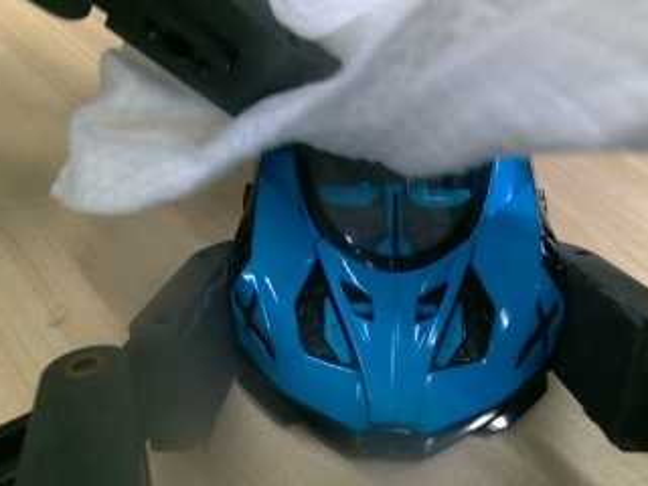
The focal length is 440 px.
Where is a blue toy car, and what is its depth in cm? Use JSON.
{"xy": [397, 270], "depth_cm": 7.6}
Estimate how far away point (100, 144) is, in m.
0.090
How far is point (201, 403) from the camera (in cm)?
6.7
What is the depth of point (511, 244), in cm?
7.8
